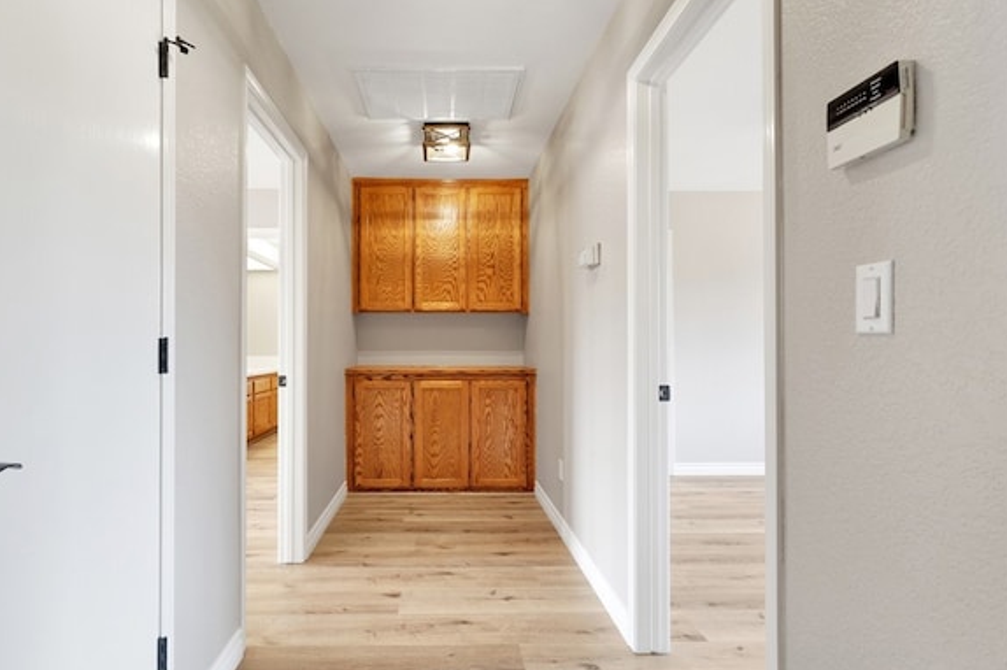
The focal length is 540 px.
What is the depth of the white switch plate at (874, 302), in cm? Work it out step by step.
Opposite edges: (875, 262), (875, 334)
Real span ≈ 12.0 cm
Span in pixels = 334 − 262 = 72 px
Depth = focal length × real span / span in pixels = 540 × 12.0 / 72 = 90.0 cm
